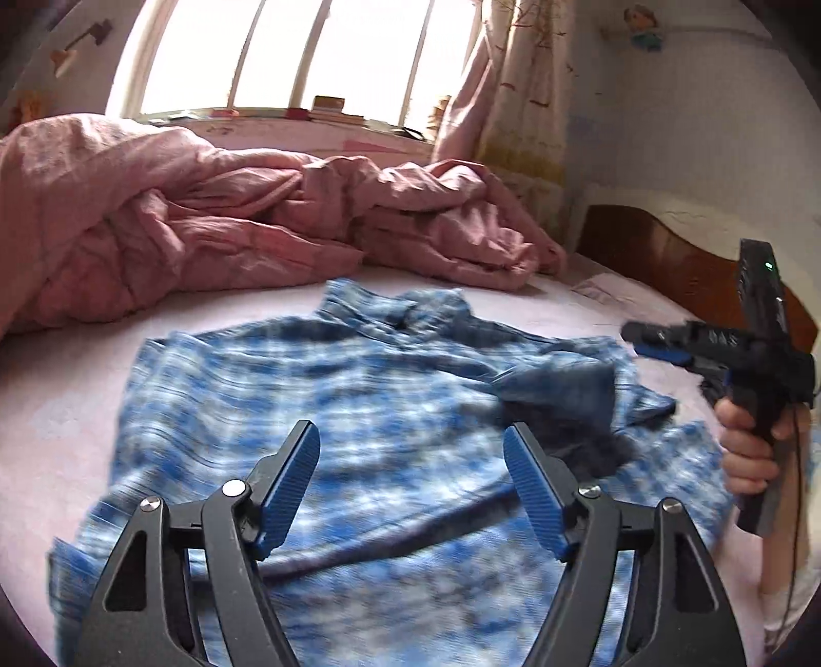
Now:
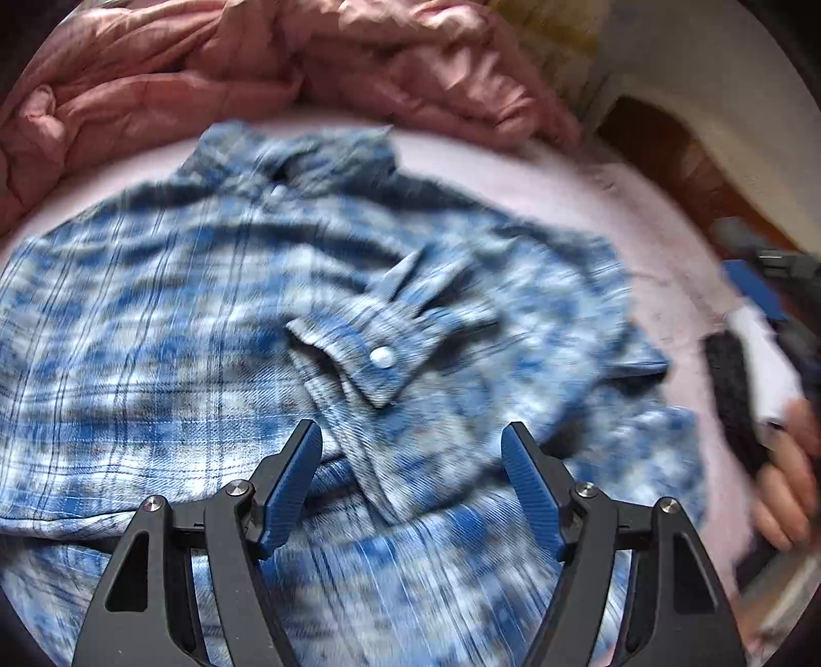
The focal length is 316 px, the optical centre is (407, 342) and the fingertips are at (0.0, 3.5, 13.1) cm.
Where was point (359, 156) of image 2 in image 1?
[450, 310]
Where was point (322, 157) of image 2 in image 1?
[424, 311]
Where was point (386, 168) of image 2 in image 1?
[465, 317]
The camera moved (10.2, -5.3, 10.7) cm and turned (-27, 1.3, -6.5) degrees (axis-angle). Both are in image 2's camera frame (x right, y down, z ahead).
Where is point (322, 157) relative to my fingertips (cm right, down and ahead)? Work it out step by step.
Match in image 1: (424, 311)
Lens distortion: too large to triangulate
Depth ~ 23.6 cm
Right of the camera ~ -7.5 cm
Down from the camera ~ -16.2 cm
Offset = (right, down, depth) - fingertips = (-7.5, -16.2, 23.6) - (0.0, 3.5, 13.1) = (-7.5, -19.7, 10.5) cm
Would closing now pinch that exact spot? no
